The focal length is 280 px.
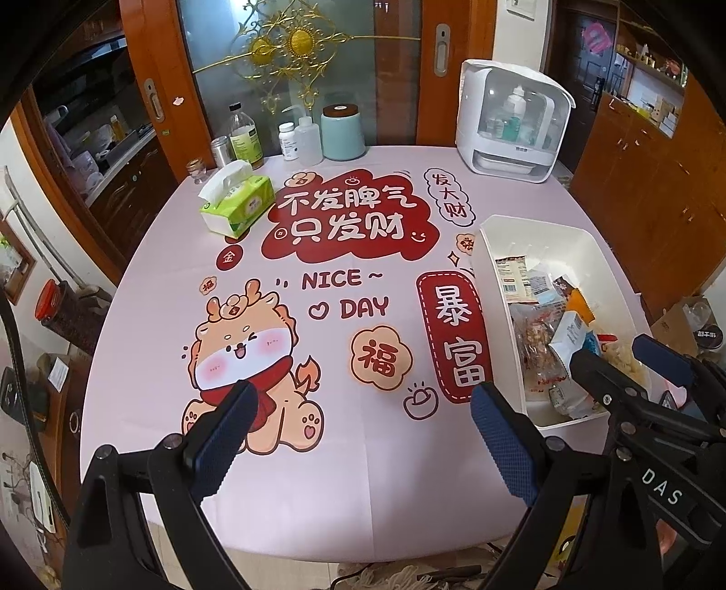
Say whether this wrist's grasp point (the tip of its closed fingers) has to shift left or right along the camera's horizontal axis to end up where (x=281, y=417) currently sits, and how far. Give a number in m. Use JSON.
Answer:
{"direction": "left", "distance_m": 0.101}

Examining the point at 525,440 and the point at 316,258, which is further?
the point at 316,258

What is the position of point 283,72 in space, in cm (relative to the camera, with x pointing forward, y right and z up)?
(51.5, -20.3, 61.4)

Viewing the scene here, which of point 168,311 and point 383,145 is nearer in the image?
point 168,311

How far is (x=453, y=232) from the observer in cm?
49.2

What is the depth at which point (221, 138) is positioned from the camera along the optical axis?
22.83 inches

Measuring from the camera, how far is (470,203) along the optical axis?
54.1 cm

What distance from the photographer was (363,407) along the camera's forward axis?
0.331 m

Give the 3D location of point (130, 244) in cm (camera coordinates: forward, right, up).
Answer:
(114.6, -129.6, 35.7)

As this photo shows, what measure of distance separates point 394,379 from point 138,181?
180.0 centimetres

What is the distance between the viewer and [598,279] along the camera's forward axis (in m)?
0.357

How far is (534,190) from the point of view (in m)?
0.584

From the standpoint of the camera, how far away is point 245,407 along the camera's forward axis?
0.100m

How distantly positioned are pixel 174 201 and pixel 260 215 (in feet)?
1.149

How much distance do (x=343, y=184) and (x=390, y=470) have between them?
0.558 metres

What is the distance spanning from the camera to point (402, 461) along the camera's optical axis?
0.293m

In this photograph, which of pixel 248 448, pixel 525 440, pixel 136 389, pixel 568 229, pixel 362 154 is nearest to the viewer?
pixel 525 440

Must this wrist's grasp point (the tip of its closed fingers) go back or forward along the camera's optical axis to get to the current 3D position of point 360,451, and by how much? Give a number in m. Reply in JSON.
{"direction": "forward", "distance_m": 0.172}

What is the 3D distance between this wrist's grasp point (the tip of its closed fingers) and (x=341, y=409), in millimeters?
221

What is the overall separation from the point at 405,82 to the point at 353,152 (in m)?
0.266

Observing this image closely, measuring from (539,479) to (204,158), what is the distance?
95.1 centimetres

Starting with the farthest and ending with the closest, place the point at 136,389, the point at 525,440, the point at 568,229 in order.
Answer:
the point at 568,229 > the point at 136,389 > the point at 525,440

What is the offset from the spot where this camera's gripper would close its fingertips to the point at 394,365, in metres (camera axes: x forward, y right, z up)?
(0.229, 0.044, -0.041)

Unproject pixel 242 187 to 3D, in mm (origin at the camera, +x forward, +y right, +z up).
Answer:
(484, -237, 240)

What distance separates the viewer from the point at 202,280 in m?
0.453

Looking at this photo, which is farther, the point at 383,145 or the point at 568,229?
the point at 383,145

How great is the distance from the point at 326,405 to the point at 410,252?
0.285 m
